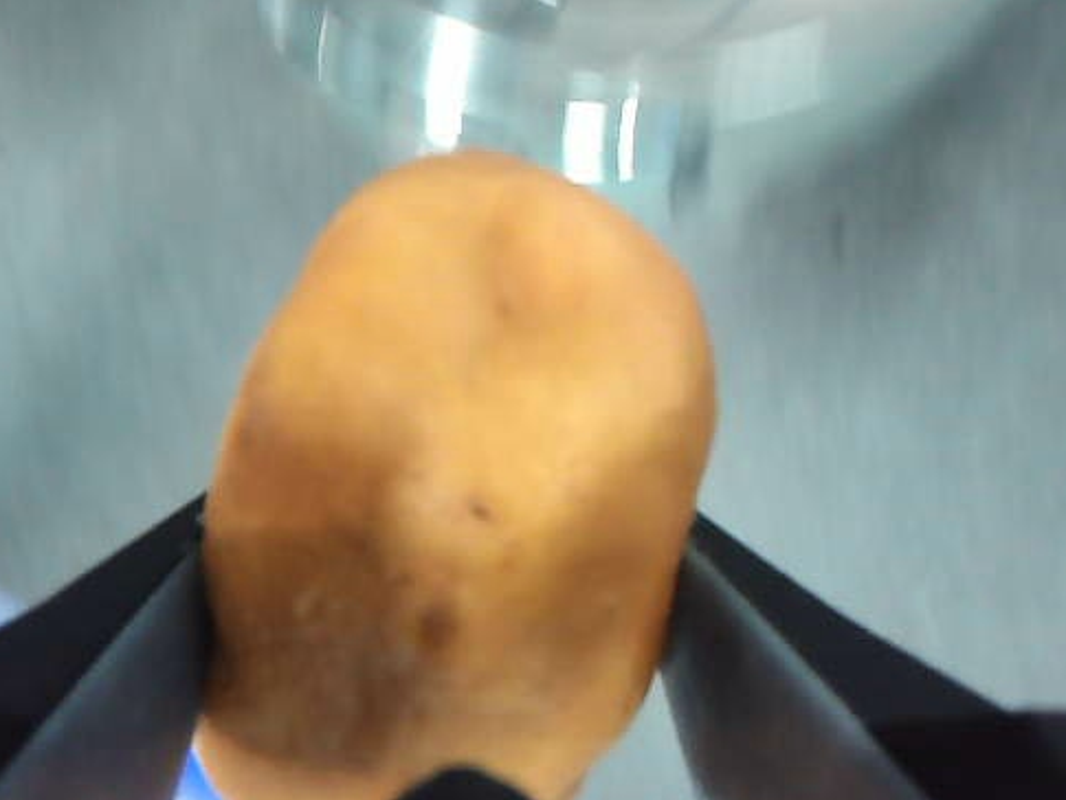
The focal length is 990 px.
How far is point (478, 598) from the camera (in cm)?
9.1
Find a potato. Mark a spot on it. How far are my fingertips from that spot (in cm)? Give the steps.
Where the fingertips would meet: pixel (458, 562), depth ≈ 12.3 cm
Potato: pixel (469, 431), depth ≈ 9.3 cm
Forward = object depth - fingertip depth = 9.3 - 12.3 = -3.0 cm
Right of the fingertips ≈ 0.1 cm
Down from the fingertips ≈ -2.0 cm
Distance = √(forward² + right² + down²) = √((-3.0)² + 0.1² + (-2.0)²) = 3.6 cm
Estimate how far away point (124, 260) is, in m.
0.367
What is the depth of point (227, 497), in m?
0.104
